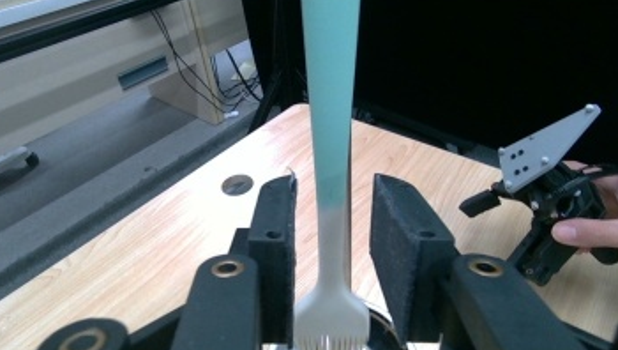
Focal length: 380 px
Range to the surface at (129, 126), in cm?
183.7 cm
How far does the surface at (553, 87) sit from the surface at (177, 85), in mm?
1517 mm
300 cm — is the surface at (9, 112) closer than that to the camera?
yes
